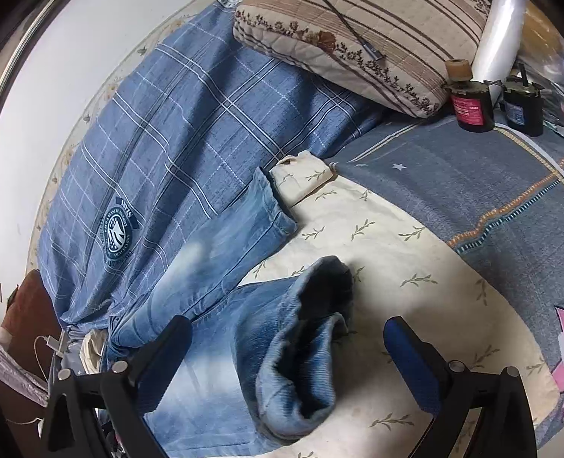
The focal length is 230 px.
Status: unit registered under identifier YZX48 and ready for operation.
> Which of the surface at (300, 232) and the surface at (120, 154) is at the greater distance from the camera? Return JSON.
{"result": "surface at (120, 154)"}
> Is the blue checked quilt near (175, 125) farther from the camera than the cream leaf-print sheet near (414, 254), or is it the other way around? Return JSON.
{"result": "blue checked quilt"}
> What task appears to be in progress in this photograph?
Handling clothing on a bed
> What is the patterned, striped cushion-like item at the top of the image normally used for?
It is normally used to support the head while a person is resting or sleeping.
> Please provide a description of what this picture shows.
Two dark gripper fingers are positioned over a bed covered with a leaf-print sheet, on which lie denim fabric, a blue checked cloth, a patterned pillow and two small jars.
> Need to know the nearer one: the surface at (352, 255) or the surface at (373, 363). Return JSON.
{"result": "surface at (373, 363)"}
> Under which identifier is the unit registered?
The unit is registered under identifier YZX48.
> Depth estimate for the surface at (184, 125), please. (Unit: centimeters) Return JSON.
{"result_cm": 36.5}
